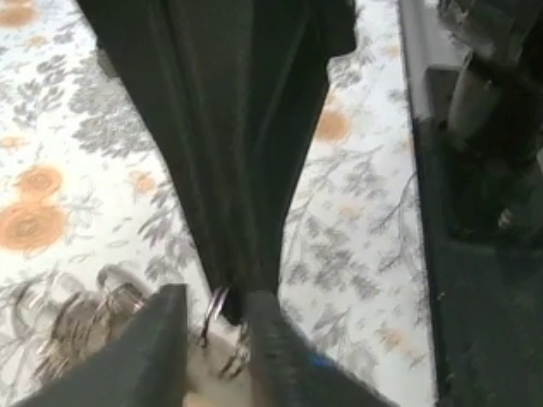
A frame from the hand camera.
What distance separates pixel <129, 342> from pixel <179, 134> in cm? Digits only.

6

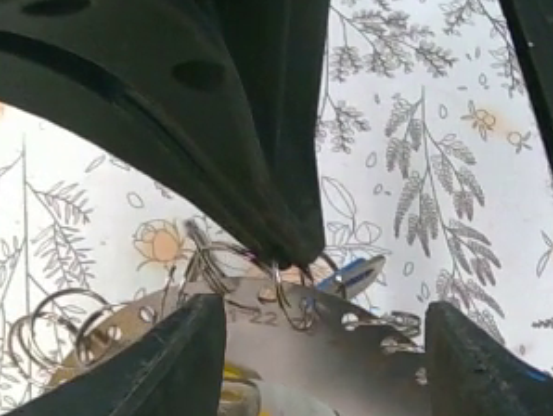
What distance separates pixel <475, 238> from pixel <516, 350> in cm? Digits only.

4

